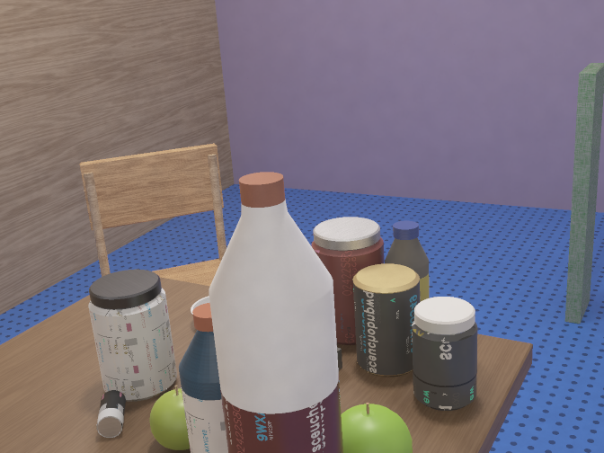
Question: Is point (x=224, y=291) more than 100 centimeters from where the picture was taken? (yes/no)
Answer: no

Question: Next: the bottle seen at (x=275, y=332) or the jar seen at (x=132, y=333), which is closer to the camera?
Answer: the bottle

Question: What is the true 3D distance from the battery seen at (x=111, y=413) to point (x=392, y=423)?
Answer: ~29.6 centimeters

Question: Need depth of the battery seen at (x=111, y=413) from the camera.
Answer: ~76.2 centimeters

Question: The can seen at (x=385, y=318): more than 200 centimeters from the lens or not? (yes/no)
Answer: no

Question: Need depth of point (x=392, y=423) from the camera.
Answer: ~64.5 centimeters

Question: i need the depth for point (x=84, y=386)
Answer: ~86.6 centimeters

